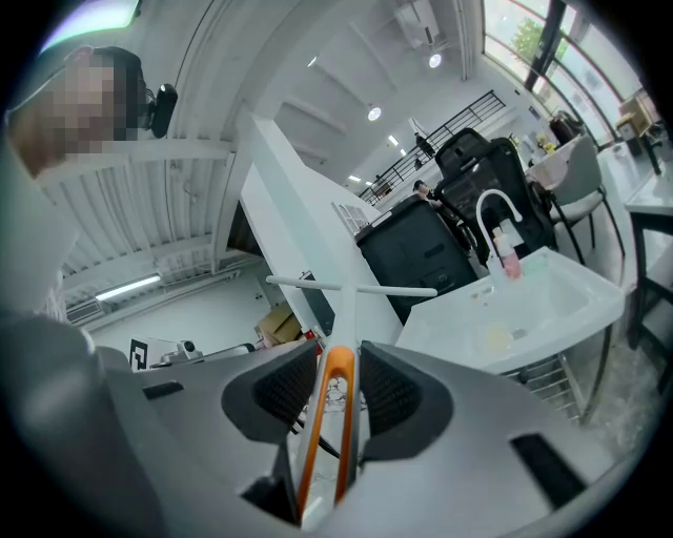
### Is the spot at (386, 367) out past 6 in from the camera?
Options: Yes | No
No

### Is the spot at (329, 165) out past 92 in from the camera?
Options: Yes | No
Yes

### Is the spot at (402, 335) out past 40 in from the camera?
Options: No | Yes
No

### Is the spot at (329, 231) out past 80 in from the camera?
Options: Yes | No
No

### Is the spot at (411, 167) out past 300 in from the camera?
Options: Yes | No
No

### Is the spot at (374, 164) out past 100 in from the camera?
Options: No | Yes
Yes

